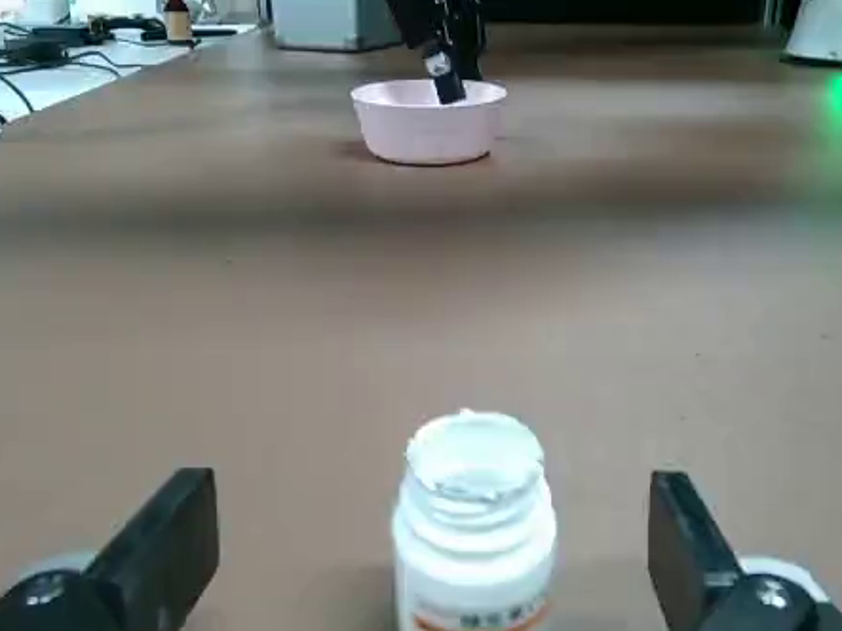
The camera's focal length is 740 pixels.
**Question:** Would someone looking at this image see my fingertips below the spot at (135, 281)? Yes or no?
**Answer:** Yes

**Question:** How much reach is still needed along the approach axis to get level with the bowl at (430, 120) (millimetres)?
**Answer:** 382 mm

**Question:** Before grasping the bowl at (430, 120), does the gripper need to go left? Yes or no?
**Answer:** Yes

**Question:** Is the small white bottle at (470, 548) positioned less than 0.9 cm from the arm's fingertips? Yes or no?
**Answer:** No

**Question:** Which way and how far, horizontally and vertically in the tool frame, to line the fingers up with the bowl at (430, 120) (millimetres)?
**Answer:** Left 32 mm, then up 89 mm

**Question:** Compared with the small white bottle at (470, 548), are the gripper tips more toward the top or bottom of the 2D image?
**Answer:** Top

